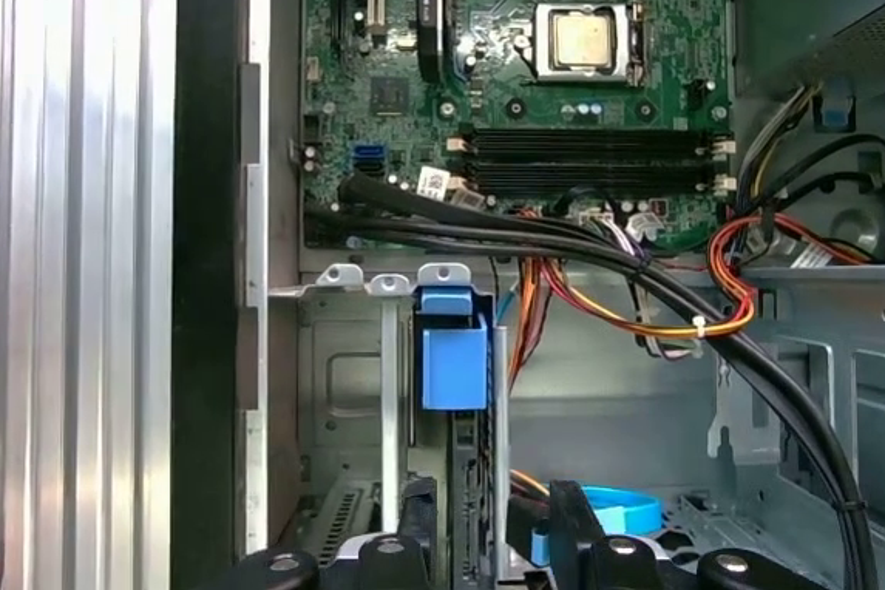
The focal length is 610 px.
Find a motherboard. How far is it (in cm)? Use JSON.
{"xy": [516, 34], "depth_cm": 35.1}
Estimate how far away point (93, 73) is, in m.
0.355
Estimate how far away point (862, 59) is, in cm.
30.3
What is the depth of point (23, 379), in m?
0.347
